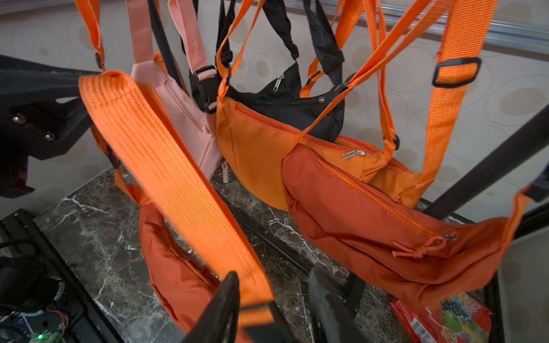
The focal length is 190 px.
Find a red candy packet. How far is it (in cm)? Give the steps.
Pixel: (454, 322)
Edges: (398, 317), (490, 317)
Size in the image = 490 - 398 = 92 px
Actual size: about 18.2 cm
Distance = focal length * actual size / size in the image = 190 * 18.2 / 92 = 37.6 cm
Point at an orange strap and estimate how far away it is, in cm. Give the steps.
Pixel: (155, 155)
Edges: (156, 204), (199, 171)
Size in the image = sqrt((199 - 156)^2 + (204 - 171)^2) = 54 px
Actual size: about 4.2 cm
Distance = focal length * actual size / size in the image = 190 * 4.2 / 54 = 14.8 cm
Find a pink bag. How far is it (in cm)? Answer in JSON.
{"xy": [193, 123], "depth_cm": 43.6}
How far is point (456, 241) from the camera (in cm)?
20.8
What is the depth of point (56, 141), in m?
0.160
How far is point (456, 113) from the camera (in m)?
0.193
